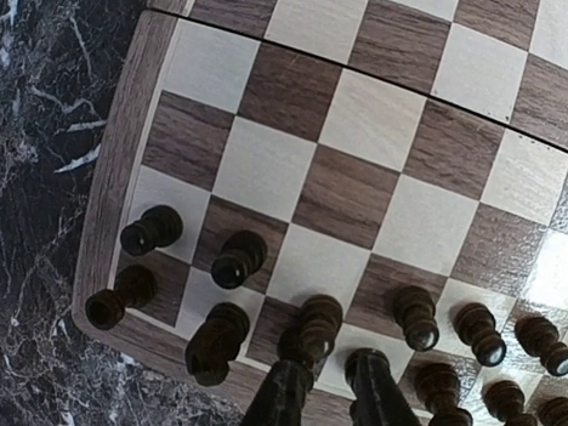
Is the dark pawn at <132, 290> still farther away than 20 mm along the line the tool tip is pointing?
Yep.
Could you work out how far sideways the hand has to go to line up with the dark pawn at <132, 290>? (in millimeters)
70 to the left
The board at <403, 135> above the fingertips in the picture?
Yep.
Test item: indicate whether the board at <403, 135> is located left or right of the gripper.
right
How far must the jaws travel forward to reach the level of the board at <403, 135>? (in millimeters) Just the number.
70
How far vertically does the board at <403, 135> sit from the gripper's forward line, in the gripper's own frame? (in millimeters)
36 up
